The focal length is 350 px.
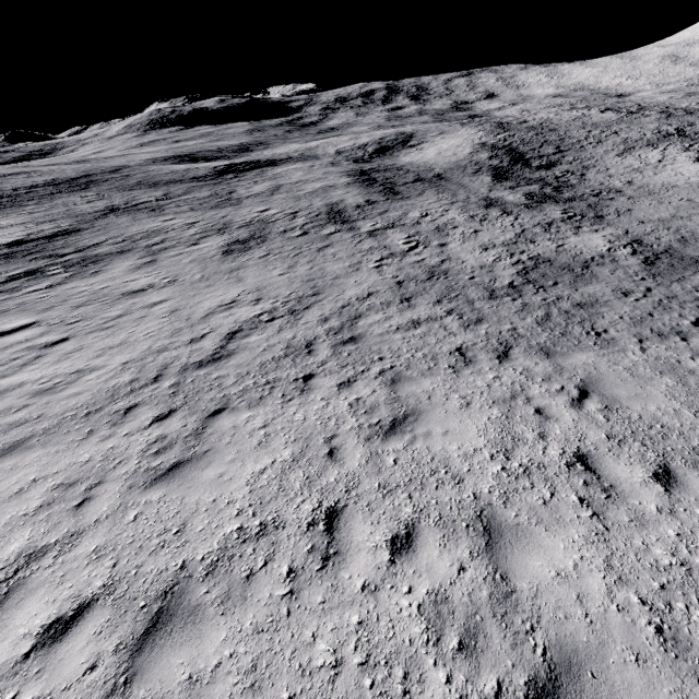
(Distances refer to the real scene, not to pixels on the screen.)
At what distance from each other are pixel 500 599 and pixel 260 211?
30.0 meters

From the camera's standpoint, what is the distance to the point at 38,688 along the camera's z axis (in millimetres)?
3512

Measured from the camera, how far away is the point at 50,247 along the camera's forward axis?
24594 mm

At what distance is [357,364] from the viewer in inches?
359

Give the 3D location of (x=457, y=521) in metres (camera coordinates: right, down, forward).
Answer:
(1.48, 2.37, 4.81)

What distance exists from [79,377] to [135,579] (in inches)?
295

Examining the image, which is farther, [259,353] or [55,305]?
[55,305]

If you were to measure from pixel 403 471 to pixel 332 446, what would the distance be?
1.40m

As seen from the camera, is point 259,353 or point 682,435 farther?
point 259,353

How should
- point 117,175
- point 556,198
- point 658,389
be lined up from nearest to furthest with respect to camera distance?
1. point 658,389
2. point 556,198
3. point 117,175

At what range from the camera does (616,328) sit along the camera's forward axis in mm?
10062

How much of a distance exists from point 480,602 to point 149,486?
5239 mm

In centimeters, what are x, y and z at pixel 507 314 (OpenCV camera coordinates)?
(510, -115, 1130)

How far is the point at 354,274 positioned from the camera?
15.8 meters

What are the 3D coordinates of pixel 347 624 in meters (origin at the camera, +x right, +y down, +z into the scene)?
(-0.02, 2.98, 3.79)

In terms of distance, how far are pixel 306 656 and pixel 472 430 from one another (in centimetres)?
430

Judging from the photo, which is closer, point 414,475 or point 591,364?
point 414,475

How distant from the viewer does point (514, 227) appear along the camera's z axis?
2052cm

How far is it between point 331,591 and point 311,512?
1162 millimetres

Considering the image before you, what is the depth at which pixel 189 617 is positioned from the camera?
3980 mm

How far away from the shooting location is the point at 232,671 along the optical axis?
138 inches

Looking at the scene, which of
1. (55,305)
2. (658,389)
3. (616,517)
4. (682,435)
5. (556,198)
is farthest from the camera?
(556,198)

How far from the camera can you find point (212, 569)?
447 centimetres
